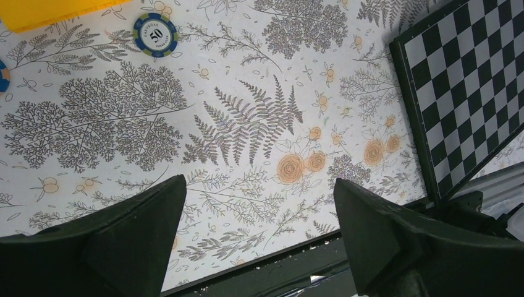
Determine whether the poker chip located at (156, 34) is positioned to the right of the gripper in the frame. No
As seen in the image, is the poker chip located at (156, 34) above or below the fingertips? Above
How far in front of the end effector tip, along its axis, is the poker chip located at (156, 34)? 16.5 cm
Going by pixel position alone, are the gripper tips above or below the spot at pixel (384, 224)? Above
